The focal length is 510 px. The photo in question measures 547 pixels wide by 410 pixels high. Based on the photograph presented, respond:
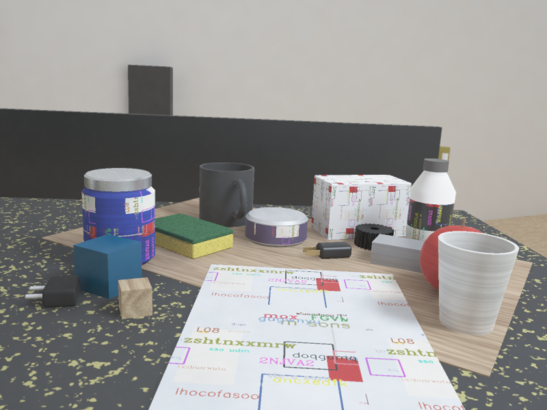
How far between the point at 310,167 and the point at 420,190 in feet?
1.49

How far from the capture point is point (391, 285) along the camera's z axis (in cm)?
55.6

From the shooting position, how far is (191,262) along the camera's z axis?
60.0cm

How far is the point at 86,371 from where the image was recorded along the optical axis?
14.67 inches

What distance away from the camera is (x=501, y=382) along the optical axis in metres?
0.38

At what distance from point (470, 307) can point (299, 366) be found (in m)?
0.17

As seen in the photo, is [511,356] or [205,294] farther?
[205,294]

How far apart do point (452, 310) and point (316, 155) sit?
2.103 feet

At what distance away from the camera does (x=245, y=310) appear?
480 mm

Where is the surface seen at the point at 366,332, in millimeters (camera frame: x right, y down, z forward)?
(82, 112, 448)

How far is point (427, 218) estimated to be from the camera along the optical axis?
629 mm

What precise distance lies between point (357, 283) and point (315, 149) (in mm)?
541

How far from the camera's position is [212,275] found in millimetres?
563

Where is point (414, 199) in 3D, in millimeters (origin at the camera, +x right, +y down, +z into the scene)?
(175, -7, 639)

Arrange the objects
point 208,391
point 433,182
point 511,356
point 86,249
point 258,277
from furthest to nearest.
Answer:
point 433,182, point 258,277, point 86,249, point 511,356, point 208,391

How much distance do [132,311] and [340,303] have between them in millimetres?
199

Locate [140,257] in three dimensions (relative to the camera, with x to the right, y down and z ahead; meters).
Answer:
(-0.137, 0.054, 0.525)

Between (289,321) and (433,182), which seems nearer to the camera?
(289,321)

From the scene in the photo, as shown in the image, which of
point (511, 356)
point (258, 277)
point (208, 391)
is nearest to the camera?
point (208, 391)

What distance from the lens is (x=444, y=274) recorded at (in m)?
0.46

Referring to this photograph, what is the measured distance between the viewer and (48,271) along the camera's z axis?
21.83 inches

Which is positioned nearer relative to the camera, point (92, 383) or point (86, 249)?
point (92, 383)

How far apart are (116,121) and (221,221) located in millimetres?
407
